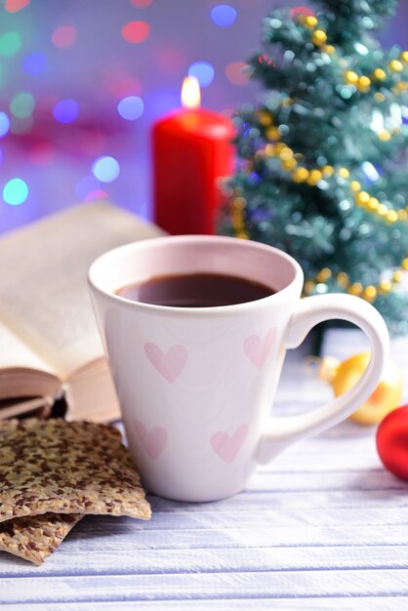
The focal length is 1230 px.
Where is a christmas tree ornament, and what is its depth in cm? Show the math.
Pixel: (352, 376)
Opposite edges: (320, 360), (397, 405)
Size in pixels = √((397 - 320)² + (405 - 360)²) = 89 px
Real size ≈ 4.6 cm
Distance from the camera = focal length × real size / size in pixels = 1230 × 4.6 / 89 = 63.6 cm
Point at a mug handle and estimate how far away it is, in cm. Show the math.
Pixel: (346, 401)
Opposite edges: (267, 462), (361, 300)
Size in pixels = √((361 - 267)² + (462 - 300)²) = 187 px
Real size ≈ 8.3 cm
Distance from the camera = focal length × real size / size in pixels = 1230 × 8.3 / 187 = 54.6 cm
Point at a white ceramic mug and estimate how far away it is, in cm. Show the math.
Pixel: (215, 362)
Opposite edges: (212, 236), (218, 497)
Size in pixels = √((218 - 212)² + (497 - 236)²) = 261 px
Real size ≈ 11.5 cm
Distance from the camera = focal length × real size / size in pixels = 1230 × 11.5 / 261 = 54.2 cm
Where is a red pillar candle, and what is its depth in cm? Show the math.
Pixel: (190, 165)
Opposite edges: (184, 231), (196, 81)
Size in pixels = √((196 - 184)² + (231 - 81)²) = 150 px
Real size ≈ 9.2 cm
Distance from the camera = focal length × real size / size in pixels = 1230 × 9.2 / 150 = 75.4 cm
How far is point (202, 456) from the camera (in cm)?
55.2
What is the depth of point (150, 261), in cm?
59.0
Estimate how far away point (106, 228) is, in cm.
71.6
